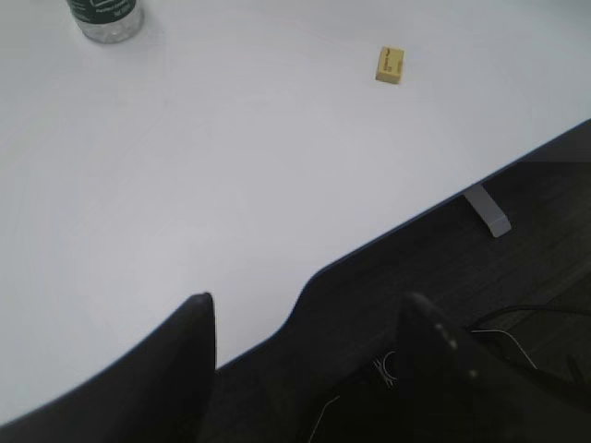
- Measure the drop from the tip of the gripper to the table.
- To bring its tips level with the table, the hand must descend 8.0 in.
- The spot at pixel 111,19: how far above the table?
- Measured up from the table, the spot at pixel 111,19 is at 1.1 in.
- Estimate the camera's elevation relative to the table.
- The camera is 12.9 in above the table.
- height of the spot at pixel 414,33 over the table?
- Relative to the table, the height of the spot at pixel 414,33 is 0.0 in.
